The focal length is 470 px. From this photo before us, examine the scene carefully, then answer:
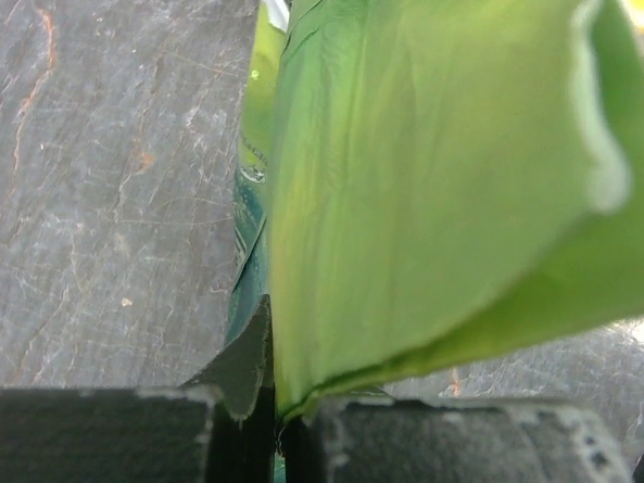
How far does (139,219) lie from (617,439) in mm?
394

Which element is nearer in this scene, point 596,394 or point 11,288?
point 596,394

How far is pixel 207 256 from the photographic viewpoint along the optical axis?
38.4 centimetres

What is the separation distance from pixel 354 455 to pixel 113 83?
48.1 cm

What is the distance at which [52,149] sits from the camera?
423 mm

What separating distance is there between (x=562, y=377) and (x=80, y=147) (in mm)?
441

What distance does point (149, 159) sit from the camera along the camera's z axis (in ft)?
1.349

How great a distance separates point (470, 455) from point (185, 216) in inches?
15.19

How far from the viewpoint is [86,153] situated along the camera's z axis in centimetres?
41.9

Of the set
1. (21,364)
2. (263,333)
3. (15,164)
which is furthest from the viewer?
(15,164)

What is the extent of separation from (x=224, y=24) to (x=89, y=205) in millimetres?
211

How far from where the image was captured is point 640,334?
341 millimetres

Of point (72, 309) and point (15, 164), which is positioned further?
point (15, 164)

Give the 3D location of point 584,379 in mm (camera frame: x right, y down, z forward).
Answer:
(182, 96, 337)

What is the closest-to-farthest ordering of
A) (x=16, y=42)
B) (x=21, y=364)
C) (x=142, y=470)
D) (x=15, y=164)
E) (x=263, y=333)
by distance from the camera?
(x=142, y=470)
(x=263, y=333)
(x=21, y=364)
(x=15, y=164)
(x=16, y=42)

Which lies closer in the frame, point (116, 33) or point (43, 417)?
point (43, 417)

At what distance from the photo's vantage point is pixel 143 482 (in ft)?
0.096

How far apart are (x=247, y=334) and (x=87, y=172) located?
374mm

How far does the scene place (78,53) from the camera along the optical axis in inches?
17.62

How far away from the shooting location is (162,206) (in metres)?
0.399

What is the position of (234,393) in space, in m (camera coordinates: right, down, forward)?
(-0.015, 0.025, 0.076)

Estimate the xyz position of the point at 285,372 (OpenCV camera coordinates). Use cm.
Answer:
(-0.7, 2.4, 8.6)

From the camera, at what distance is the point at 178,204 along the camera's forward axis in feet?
1.304
